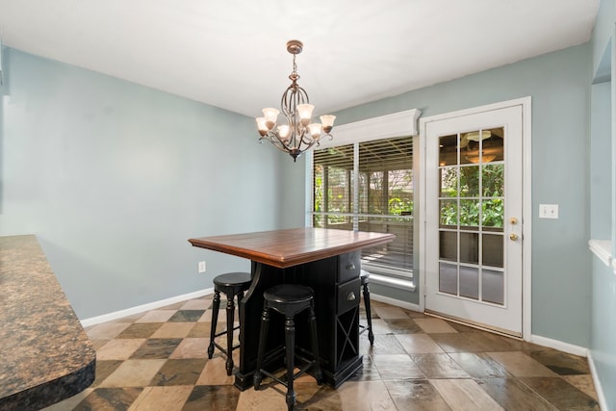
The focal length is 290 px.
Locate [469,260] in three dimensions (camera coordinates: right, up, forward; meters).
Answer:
(1.57, -0.53, 2.82)

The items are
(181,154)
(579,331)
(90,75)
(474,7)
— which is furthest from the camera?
(181,154)

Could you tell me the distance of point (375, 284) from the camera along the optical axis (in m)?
3.51

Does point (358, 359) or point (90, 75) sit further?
point (90, 75)

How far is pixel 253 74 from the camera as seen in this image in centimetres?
281

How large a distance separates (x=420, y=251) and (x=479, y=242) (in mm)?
588

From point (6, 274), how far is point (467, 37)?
3.03 m

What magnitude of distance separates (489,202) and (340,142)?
74.1 inches

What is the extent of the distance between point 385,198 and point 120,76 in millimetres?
3094

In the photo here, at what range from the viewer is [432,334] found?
8.57 feet

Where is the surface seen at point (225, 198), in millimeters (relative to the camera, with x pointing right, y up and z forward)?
(-1089, 89, 3840)

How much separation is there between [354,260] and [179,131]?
2576 mm

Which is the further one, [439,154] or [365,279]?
[439,154]

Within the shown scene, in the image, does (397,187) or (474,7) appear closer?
(474,7)

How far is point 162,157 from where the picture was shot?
127 inches

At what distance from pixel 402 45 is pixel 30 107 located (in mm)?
3149

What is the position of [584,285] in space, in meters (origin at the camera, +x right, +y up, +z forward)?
(2.16, -0.62, 2.26)

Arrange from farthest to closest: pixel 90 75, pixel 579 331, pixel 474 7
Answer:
1. pixel 90 75
2. pixel 579 331
3. pixel 474 7

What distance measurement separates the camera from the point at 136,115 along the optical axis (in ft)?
9.98

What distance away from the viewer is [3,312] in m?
0.72

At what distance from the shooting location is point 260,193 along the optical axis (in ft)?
14.0

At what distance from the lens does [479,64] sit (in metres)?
2.60

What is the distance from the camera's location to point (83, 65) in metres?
2.67
